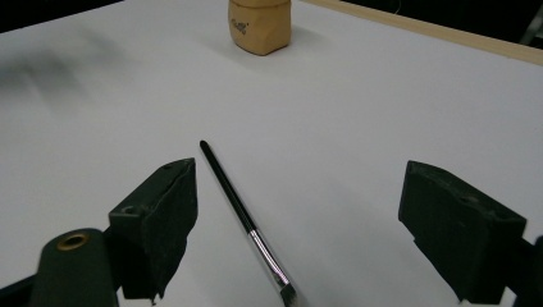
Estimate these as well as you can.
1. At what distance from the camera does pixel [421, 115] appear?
25.0 cm.
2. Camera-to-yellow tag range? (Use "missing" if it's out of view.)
missing
